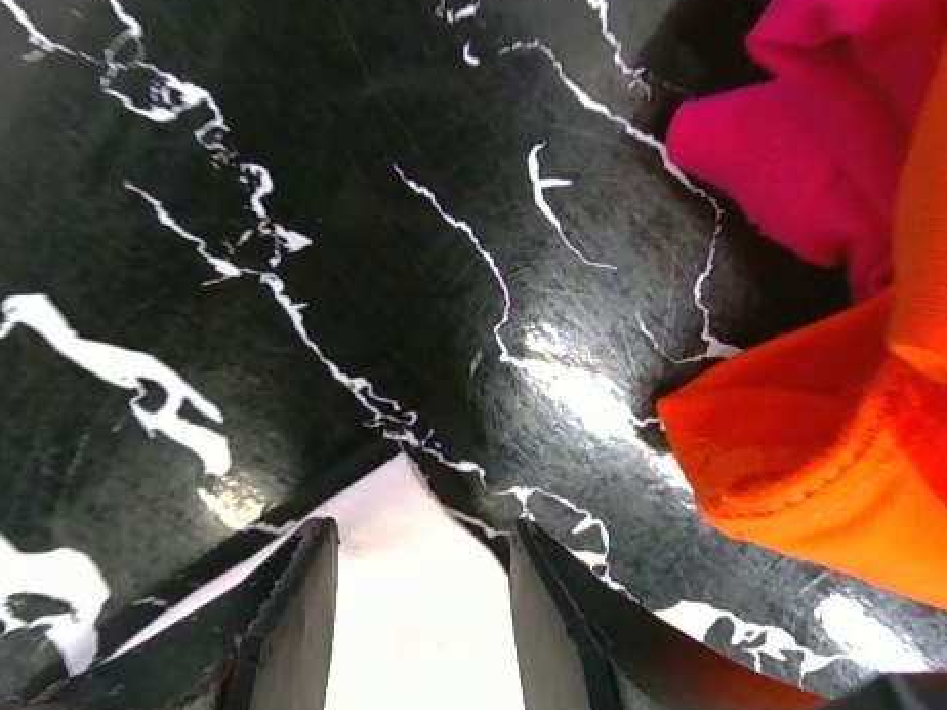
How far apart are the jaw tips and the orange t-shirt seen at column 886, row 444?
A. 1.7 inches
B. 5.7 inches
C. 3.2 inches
C
